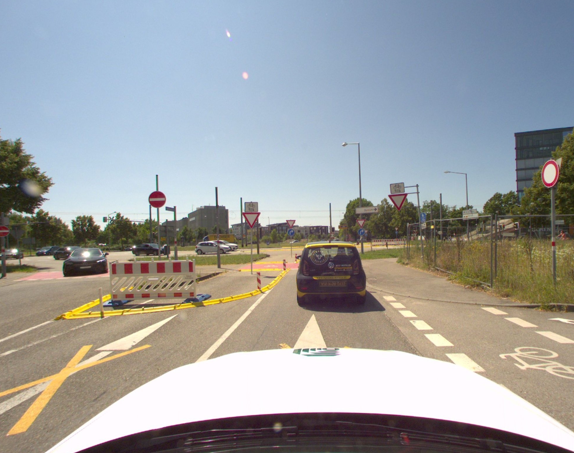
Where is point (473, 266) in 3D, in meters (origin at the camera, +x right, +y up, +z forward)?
(5.60, -1.17, 7.95)

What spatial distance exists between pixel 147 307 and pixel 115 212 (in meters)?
80.8

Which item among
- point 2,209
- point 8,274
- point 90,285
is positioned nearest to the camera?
point 90,285

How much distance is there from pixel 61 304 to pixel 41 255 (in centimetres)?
7905

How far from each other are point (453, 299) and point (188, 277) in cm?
913

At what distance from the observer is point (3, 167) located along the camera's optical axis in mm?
24233

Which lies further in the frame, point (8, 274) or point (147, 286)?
point (8, 274)

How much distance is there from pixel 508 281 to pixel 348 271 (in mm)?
4479

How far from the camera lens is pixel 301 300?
6169 mm

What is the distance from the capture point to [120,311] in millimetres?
6824

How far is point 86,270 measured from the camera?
1675 centimetres

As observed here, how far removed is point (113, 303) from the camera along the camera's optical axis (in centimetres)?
753

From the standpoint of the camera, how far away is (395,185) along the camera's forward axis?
12.6 m

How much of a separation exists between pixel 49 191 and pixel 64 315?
2473cm

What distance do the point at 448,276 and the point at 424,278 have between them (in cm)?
73

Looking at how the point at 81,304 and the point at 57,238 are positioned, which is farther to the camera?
the point at 57,238

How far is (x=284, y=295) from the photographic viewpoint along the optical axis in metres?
7.83

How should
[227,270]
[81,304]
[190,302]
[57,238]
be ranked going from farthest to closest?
[57,238], [227,270], [81,304], [190,302]

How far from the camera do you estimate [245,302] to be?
7.11 meters

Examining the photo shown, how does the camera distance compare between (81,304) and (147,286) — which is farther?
(147,286)

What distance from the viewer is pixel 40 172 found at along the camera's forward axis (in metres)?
26.8

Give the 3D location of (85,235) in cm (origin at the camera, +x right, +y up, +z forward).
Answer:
(-4714, -218, 7198)

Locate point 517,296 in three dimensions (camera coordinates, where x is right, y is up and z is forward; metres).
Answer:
(5.23, -1.56, 5.89)
